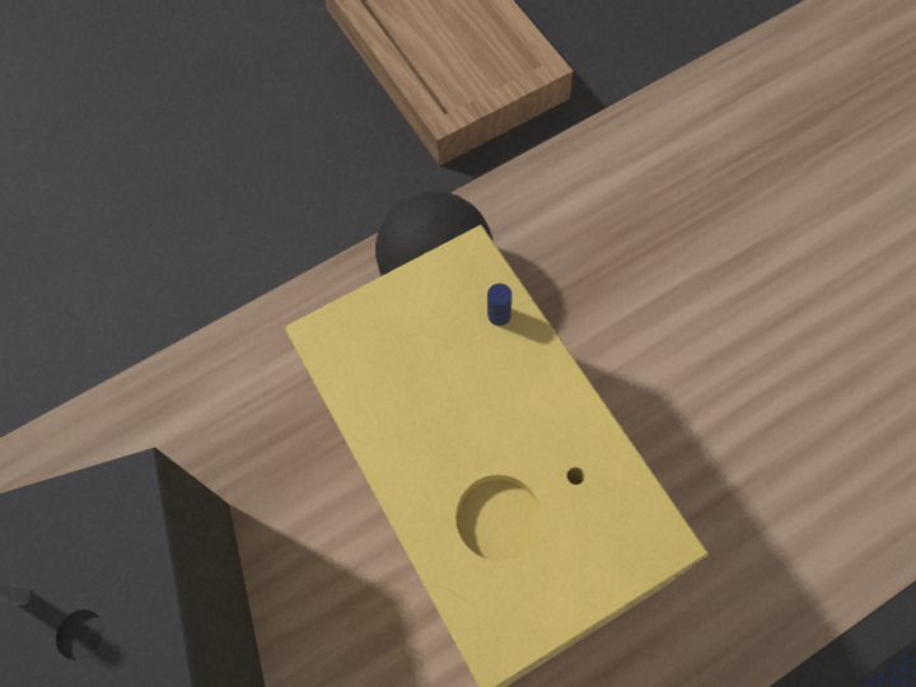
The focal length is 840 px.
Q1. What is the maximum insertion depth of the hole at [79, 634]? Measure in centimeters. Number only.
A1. 0.3

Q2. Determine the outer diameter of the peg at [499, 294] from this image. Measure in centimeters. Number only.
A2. 0.7

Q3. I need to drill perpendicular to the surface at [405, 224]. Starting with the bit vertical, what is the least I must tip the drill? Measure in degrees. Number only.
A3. 25

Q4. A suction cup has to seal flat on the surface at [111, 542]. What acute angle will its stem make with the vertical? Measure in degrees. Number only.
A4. 0

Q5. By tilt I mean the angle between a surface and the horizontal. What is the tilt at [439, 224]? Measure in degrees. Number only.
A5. 10

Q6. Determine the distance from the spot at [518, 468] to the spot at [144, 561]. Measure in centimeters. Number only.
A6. 9.9

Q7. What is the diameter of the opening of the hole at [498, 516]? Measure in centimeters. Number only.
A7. 2.2

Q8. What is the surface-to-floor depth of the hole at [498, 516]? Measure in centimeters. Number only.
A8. 0.5

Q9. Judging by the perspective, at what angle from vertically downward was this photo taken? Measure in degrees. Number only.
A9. 24

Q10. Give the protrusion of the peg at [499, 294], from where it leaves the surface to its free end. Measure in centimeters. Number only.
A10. 1.3

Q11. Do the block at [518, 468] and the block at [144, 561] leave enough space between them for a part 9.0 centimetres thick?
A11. no

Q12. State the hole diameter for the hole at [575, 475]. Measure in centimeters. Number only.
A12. 0.5

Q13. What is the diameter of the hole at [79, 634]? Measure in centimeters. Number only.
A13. 1.2

